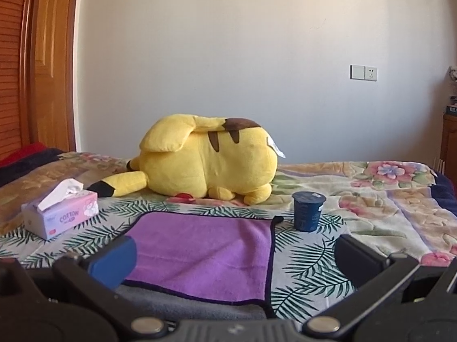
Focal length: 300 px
**Were the photo reflected across its horizontal midline, where would the dark blue cup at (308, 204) end up, right or left?**
Right.

**Which way should the camera pan to bring the dark blue cup to the middle of the frame: right or left?**
Right.

